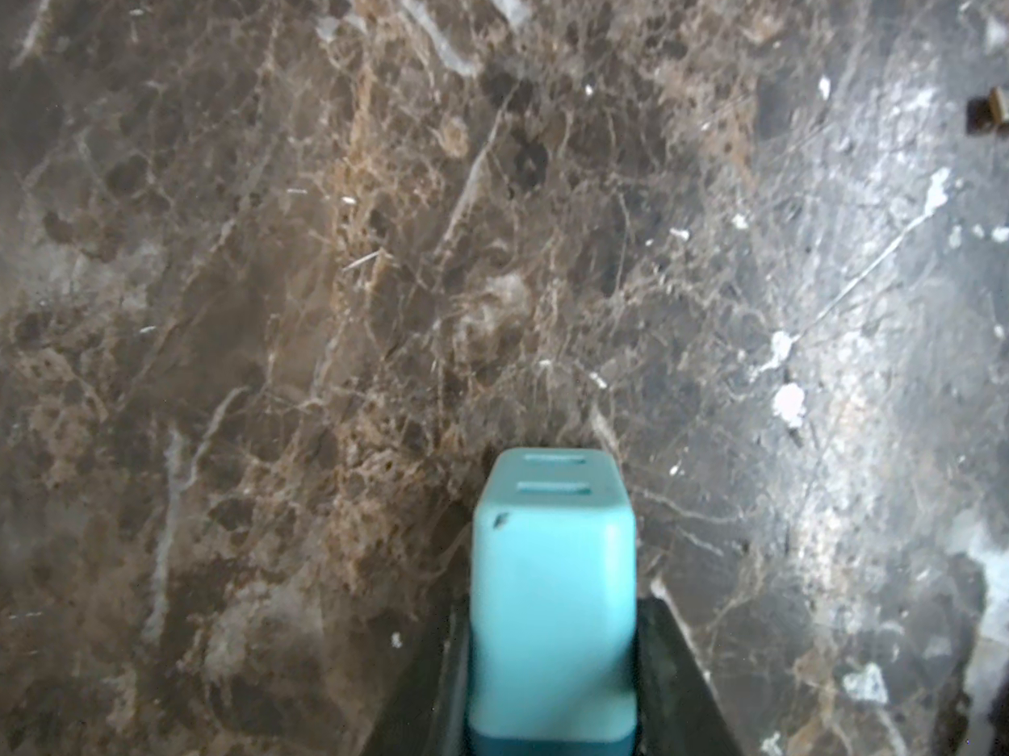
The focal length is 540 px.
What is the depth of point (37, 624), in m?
0.129
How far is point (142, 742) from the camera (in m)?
0.129
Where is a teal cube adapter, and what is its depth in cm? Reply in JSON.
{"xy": [551, 582], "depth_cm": 7.8}
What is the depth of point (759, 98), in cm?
12.5
